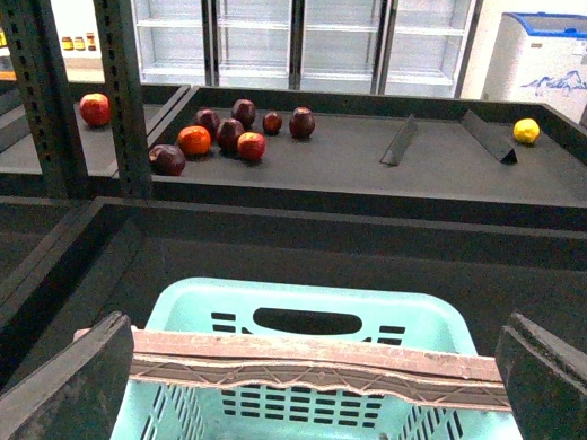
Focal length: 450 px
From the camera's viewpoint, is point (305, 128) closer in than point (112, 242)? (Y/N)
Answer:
N
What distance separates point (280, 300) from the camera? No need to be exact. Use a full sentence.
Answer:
Looking through the camera, point (280, 300) is about 44 cm away.
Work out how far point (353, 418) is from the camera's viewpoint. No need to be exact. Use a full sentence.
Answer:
From the lens, point (353, 418) is about 50 cm away.
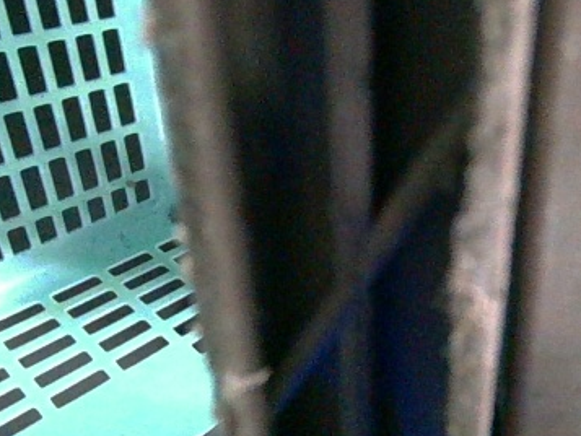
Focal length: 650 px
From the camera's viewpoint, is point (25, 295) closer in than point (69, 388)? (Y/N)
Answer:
N
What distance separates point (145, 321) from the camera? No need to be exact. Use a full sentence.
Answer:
Looking through the camera, point (145, 321) is about 32 cm away.
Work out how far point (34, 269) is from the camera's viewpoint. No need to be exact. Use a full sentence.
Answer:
From the lens, point (34, 269) is about 33 cm away.
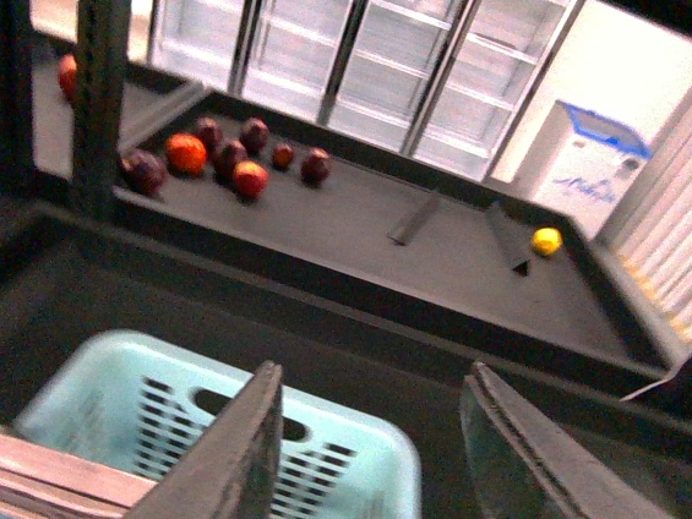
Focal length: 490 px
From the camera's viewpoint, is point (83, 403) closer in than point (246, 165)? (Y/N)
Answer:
Y
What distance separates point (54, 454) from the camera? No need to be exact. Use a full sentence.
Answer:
Looking through the camera, point (54, 454) is about 20 cm away.
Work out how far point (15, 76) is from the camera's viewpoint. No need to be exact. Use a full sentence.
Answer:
From the lens, point (15, 76) is about 66 cm away.
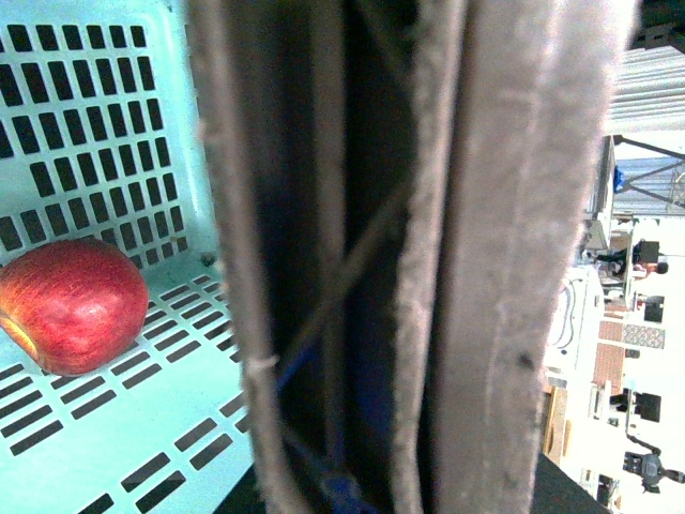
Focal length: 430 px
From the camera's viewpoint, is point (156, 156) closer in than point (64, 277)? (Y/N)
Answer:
N
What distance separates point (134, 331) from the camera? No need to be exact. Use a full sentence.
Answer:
Looking through the camera, point (134, 331) is about 25 cm away.
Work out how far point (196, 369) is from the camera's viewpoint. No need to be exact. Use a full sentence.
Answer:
From the lens, point (196, 369) is about 27 cm away.
